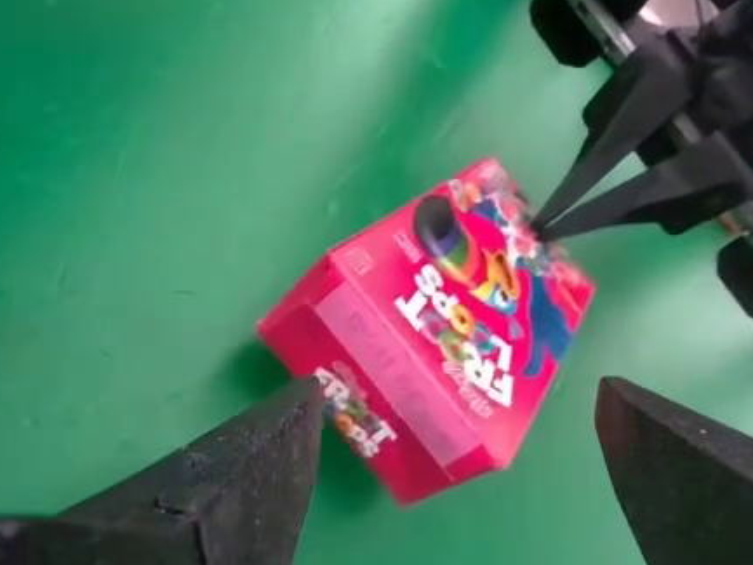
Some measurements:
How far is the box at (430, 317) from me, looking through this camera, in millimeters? 154 mm
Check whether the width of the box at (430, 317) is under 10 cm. Yes
